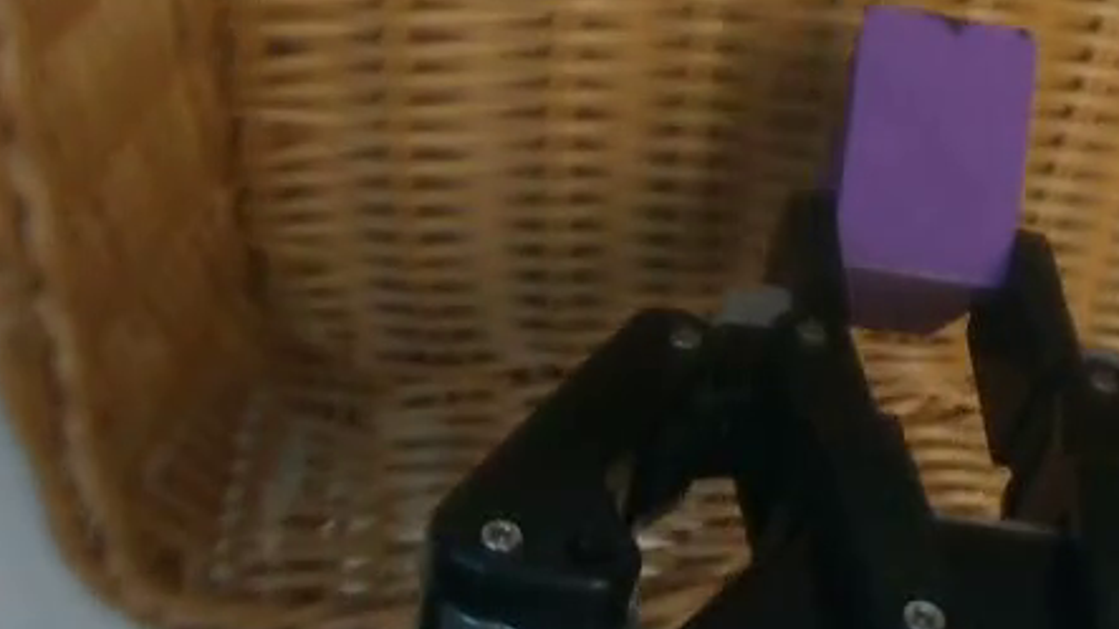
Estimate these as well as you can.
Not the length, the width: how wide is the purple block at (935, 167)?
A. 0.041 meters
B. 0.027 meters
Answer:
B. 0.027 meters
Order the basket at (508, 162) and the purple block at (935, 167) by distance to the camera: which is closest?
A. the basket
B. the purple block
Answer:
B. the purple block
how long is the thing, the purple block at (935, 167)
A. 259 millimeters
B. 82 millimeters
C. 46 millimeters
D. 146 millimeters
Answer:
C. 46 millimeters
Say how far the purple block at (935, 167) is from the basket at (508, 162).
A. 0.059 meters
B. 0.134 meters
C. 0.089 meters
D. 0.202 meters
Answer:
C. 0.089 meters
